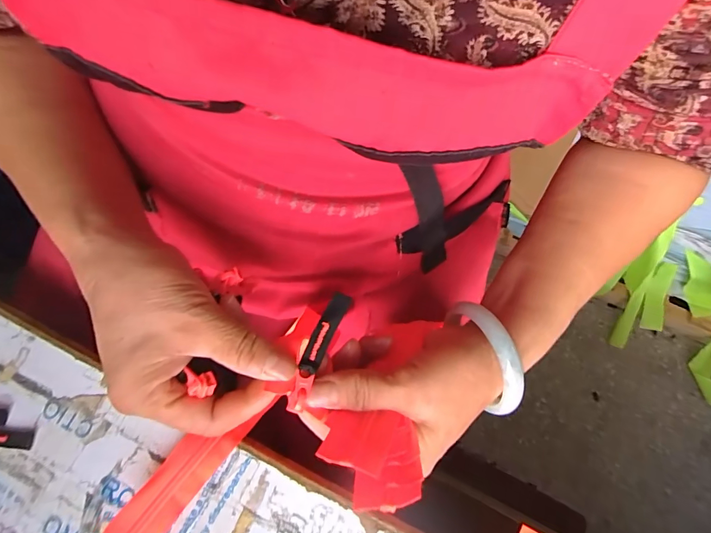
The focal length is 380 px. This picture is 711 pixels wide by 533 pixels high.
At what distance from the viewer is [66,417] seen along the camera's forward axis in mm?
303

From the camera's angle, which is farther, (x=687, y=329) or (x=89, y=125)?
(x=687, y=329)

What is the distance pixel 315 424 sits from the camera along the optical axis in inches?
8.37

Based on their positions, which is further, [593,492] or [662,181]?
[593,492]

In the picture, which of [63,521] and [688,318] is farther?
[688,318]

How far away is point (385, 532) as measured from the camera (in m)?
0.274

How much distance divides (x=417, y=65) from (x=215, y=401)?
0.621 feet

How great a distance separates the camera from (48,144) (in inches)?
9.04

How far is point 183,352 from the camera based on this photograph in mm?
202

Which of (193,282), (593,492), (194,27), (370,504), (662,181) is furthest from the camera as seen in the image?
(593,492)

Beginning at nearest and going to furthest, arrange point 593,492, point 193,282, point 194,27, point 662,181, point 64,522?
point 194,27, point 193,282, point 662,181, point 64,522, point 593,492

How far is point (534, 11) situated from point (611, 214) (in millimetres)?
157

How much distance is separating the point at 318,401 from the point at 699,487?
3.975 feet

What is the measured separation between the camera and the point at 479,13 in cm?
14.7

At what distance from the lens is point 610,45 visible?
5.72 inches

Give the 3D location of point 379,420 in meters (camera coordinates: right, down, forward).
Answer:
(0.013, 0.083, 0.207)

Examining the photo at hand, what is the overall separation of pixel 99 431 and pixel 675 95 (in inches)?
17.45

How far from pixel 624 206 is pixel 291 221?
0.223 m

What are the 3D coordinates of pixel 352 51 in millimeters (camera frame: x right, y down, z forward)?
(-1, -79, 139)

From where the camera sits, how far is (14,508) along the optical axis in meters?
0.287

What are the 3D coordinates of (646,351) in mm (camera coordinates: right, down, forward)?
(802, 233, 1025)

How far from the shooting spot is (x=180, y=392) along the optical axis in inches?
8.00

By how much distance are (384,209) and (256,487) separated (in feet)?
0.728
